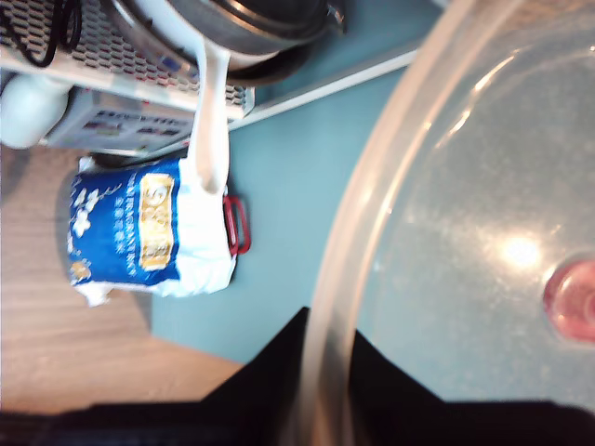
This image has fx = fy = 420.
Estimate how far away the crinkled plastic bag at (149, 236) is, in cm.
75.5
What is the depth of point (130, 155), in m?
0.806
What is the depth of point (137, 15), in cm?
38.2
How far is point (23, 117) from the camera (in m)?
0.572
